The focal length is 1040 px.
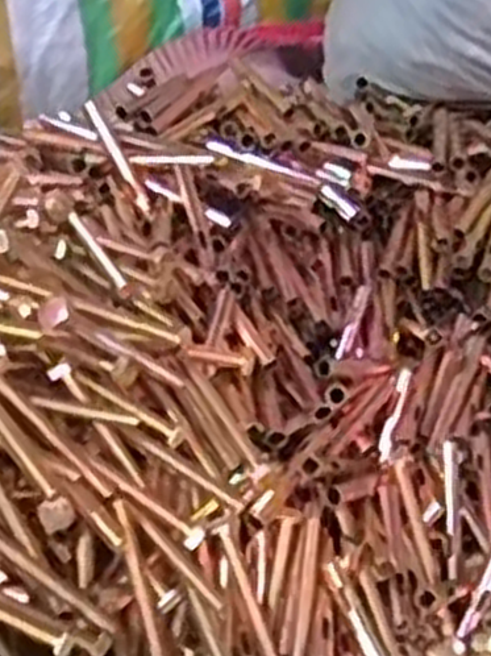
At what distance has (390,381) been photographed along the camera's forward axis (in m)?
0.623

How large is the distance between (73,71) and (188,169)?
465mm

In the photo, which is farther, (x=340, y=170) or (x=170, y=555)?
(x=340, y=170)

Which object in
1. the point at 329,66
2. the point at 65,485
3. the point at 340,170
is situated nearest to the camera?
the point at 65,485

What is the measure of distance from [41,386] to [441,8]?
0.565m

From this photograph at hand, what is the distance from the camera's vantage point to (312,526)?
560mm

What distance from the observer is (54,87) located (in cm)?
111.3

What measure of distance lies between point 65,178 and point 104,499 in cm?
24.1

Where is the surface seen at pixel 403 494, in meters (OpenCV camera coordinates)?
(0.091, 0.095, 0.592)

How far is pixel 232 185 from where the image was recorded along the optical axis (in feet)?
2.283

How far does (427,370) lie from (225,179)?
0.186 meters

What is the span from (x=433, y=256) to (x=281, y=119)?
0.513ft

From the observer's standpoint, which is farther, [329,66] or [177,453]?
[329,66]

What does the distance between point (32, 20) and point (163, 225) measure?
1.559 ft

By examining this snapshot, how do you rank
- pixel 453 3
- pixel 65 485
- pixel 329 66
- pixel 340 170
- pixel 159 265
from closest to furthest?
pixel 65 485 < pixel 159 265 < pixel 340 170 < pixel 453 3 < pixel 329 66

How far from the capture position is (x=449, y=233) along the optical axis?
69.9 centimetres

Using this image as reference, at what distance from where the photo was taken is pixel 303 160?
2.417 feet

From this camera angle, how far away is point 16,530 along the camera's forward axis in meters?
0.503

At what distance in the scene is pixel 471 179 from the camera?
794mm

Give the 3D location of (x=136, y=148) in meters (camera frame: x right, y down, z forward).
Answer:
(-0.073, -0.122, 0.714)

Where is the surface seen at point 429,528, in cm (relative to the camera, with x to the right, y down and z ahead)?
(10.7, 11.6, 59.9)

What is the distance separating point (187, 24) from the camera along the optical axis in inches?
46.11
